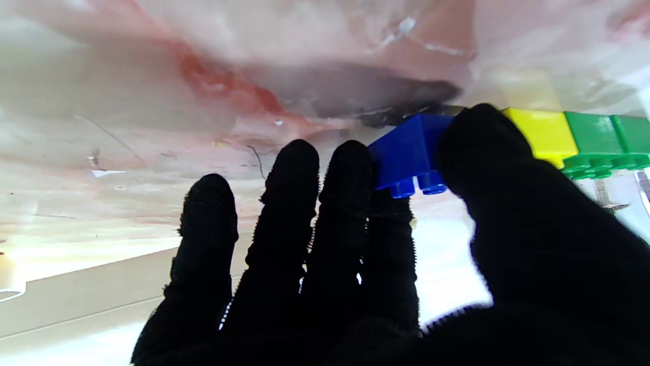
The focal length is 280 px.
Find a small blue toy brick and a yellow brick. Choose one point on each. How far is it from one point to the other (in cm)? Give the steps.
Small blue toy brick: pixel (402, 151), depth ≈ 10.0 cm
Yellow brick: pixel (542, 126), depth ≈ 11.3 cm
Difference across the image ≈ 6.3 cm
Depth difference = 11.3 - 10.0 = 1.3 cm
Total distance = sqrt(difference across the image^2 + depth difference^2) = sqrt(6.3^2 + 1.3^2) = 6.4 cm
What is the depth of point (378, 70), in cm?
7.9
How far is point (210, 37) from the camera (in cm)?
6.3
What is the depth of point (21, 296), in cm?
32.6
